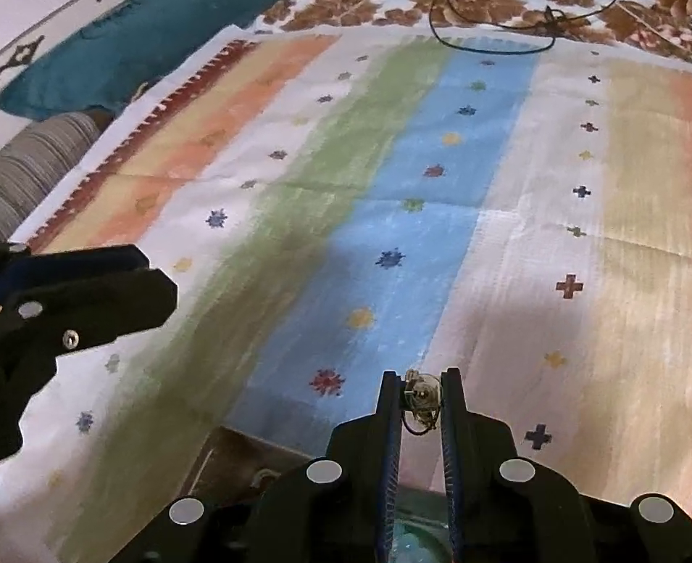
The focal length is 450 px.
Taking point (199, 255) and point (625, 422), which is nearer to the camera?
point (625, 422)

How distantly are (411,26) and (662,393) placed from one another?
678 mm

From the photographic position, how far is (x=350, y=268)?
0.359m

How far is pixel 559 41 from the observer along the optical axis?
0.549 m

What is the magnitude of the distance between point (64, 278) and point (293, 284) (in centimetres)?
24.7

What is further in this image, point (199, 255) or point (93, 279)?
point (199, 255)

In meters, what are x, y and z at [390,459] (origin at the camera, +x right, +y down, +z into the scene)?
(0.008, 0.036, 0.084)

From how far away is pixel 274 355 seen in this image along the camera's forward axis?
31.9 cm

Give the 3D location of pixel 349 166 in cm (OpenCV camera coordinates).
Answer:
(0.2, -11.7, 44.5)

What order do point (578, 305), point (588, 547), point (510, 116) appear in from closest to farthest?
point (588, 547)
point (578, 305)
point (510, 116)

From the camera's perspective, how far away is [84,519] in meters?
0.258

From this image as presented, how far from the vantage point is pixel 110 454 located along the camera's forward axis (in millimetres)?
291

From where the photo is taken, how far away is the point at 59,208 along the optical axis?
56.9 centimetres

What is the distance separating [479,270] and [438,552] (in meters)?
0.203

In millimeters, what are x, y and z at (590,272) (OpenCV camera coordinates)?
(179, -7, 294)

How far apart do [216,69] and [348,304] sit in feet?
2.046

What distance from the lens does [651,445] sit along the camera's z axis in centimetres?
20.7

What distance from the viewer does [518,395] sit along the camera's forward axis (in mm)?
256

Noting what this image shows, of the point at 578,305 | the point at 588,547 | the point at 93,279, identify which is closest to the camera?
the point at 588,547

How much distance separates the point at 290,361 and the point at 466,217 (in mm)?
185

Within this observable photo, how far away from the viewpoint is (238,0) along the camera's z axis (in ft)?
2.667

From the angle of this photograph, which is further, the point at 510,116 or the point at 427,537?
the point at 510,116

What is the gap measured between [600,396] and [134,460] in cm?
32.5
